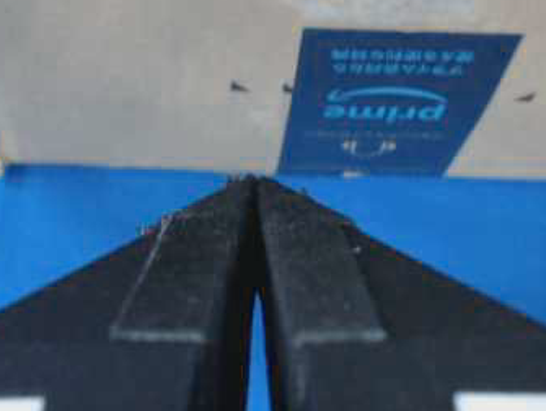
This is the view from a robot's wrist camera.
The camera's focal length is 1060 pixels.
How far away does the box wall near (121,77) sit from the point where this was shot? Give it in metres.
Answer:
0.258 m
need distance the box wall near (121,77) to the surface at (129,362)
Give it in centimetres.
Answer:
17.4 cm
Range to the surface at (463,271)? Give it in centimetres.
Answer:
30.8 cm
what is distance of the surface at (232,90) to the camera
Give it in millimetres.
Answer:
265 mm
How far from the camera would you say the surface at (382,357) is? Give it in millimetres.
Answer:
93 mm
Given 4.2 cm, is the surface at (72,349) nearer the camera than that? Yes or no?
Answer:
no
